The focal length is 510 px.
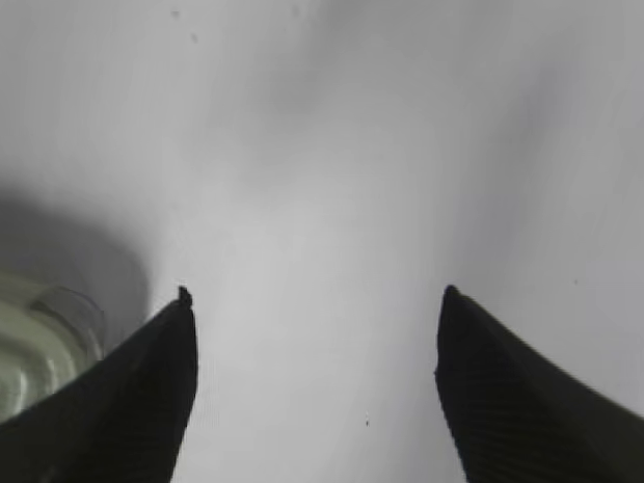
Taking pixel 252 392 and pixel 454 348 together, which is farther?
pixel 252 392

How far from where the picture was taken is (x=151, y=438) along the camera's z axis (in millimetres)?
92

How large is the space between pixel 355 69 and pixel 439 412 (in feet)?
0.545

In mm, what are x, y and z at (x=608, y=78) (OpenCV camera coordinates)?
(122, -70, 218)

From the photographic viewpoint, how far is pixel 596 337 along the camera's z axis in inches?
9.56

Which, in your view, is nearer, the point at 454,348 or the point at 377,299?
the point at 454,348

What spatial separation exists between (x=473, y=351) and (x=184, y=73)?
0.170m

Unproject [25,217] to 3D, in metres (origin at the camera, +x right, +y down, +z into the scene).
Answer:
(-0.130, -0.011, 0.226)

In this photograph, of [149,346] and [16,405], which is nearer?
[149,346]

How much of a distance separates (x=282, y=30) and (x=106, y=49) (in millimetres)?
73

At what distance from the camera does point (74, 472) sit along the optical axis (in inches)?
2.47

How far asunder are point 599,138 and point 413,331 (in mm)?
119

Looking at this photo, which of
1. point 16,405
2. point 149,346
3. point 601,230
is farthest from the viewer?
point 601,230

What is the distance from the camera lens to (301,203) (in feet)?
0.743

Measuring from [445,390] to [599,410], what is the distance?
0.044 metres

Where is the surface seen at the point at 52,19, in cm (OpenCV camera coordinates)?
(-11.1, -9.1, 20.8)

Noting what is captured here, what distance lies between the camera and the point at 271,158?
0.728ft

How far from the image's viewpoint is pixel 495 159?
22.4 centimetres

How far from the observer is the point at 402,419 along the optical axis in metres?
0.252

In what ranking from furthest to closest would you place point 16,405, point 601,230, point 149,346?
point 601,230 → point 16,405 → point 149,346

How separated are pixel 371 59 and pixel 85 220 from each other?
0.143 metres

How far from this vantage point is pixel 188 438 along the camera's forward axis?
9.97 inches

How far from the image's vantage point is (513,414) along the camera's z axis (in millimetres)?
84
